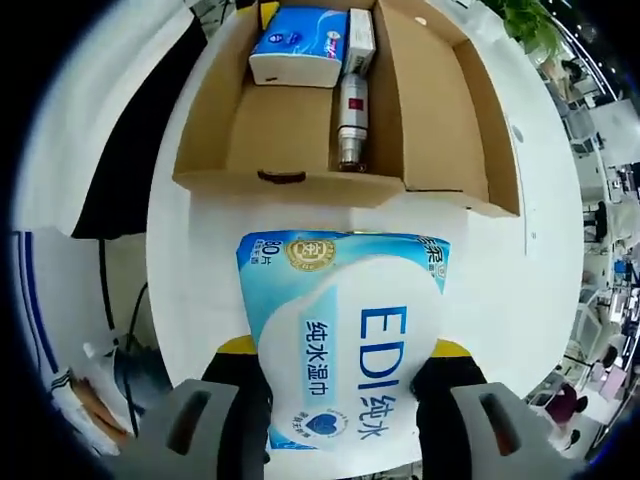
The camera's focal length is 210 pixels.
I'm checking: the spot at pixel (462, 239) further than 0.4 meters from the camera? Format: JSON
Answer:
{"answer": false}
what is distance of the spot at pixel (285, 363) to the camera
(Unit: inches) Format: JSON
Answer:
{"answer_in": 2.6}
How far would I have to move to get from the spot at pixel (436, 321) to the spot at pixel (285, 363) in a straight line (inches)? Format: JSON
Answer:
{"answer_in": 2.4}
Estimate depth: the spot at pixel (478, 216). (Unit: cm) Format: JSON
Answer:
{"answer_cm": 24.0}
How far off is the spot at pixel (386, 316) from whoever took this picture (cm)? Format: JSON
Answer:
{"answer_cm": 7.0}
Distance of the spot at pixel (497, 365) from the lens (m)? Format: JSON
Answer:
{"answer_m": 0.262}
